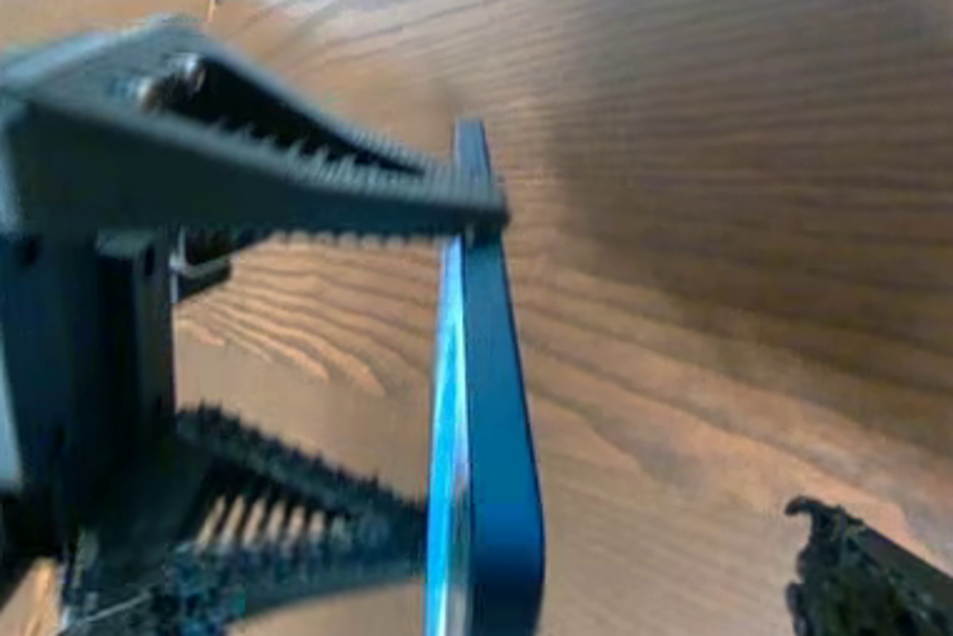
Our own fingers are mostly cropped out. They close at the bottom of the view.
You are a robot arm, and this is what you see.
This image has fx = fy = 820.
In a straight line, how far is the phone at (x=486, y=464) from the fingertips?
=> 0.9 in.
